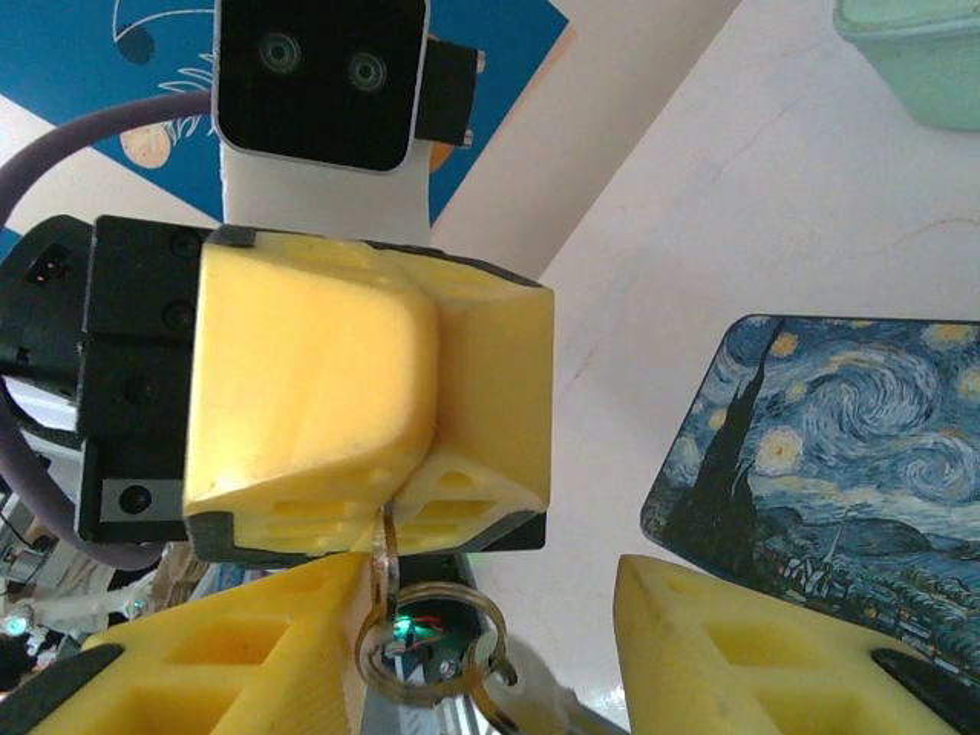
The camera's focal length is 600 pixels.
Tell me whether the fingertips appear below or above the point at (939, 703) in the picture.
Above

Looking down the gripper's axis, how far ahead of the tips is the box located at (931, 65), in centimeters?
Roughly 28.5 centimeters

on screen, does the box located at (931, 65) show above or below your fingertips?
Above

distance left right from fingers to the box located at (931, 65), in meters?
0.230 meters to the right

